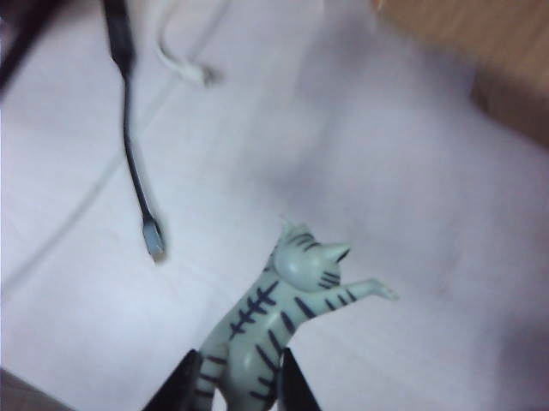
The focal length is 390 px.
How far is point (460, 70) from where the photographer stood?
0.25 metres

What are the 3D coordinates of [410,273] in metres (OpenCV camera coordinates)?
(0.072, 0.038, 0.216)

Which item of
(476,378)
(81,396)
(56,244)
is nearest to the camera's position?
(476,378)

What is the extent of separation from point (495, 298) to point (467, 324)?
0.064 feet

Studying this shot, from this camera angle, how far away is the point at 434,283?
211 millimetres

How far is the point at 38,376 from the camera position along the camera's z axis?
0.26 metres

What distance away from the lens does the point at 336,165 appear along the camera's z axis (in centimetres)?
25.2

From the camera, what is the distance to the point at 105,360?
0.25 meters

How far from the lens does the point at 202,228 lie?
265mm

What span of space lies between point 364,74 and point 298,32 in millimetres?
69

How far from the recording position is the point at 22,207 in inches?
12.64

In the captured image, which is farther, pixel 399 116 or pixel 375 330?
pixel 399 116

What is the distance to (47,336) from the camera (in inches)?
10.62

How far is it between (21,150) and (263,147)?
0.23 meters

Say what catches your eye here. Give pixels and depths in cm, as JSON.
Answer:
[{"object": "doll", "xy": [277, 318], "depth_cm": 9.7}]

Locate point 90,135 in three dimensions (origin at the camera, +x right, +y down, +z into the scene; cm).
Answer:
(-15.8, -5.8, 32.8)

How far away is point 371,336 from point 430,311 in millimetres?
34

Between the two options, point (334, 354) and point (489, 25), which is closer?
point (489, 25)
